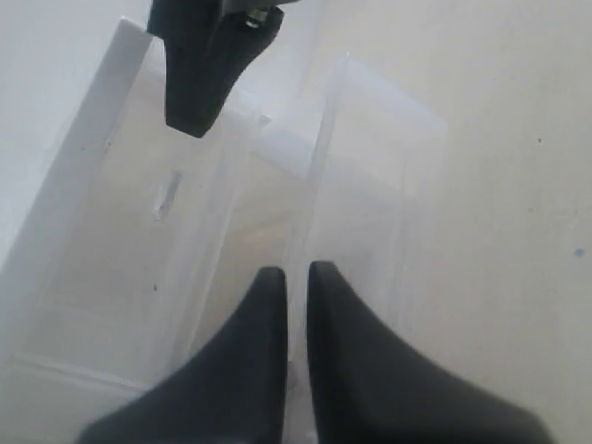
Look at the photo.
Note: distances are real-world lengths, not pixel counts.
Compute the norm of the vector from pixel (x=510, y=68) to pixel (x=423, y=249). 14.2cm
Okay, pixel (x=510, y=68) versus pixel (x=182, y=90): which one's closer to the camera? pixel (x=182, y=90)
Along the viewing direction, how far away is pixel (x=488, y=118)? 35.2cm
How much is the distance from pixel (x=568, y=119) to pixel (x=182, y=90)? 22.3cm
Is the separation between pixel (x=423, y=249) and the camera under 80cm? yes
